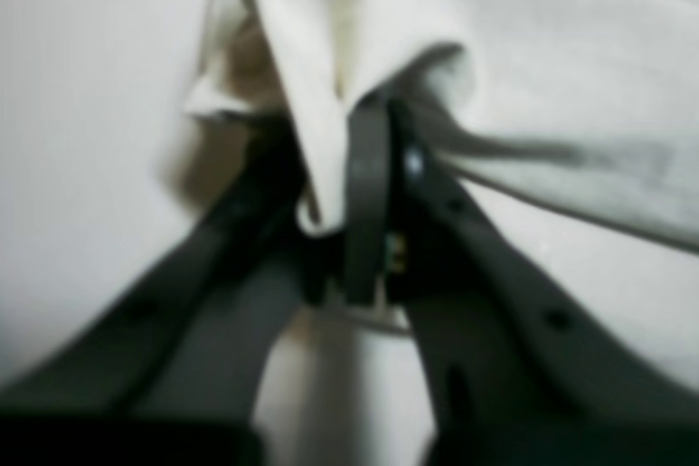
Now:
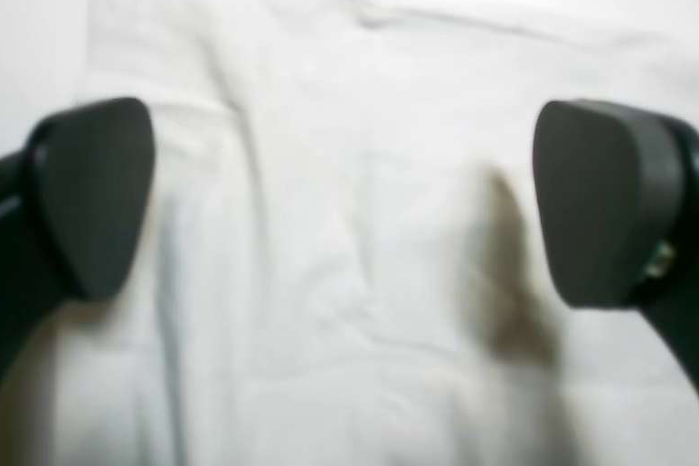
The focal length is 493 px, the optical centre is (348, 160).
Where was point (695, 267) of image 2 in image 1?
on the gripper
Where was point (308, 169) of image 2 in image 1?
out of view
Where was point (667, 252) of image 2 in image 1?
on the gripper
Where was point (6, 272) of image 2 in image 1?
on the gripper
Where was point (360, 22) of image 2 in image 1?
out of view
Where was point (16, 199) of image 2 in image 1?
on the gripper
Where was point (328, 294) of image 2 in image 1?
out of view
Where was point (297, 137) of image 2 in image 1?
out of view
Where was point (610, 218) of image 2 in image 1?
on the gripper
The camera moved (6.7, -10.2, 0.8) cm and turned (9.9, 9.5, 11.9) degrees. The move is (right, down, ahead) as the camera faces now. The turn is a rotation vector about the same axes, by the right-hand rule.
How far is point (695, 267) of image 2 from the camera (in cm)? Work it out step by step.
Same point in image 1: it moves with the camera, so can't triangulate
Depth ~ 6.6 cm
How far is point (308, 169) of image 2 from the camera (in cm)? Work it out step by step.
Same point in image 1: out of view, so can't triangulate
Depth ~ 13.6 cm
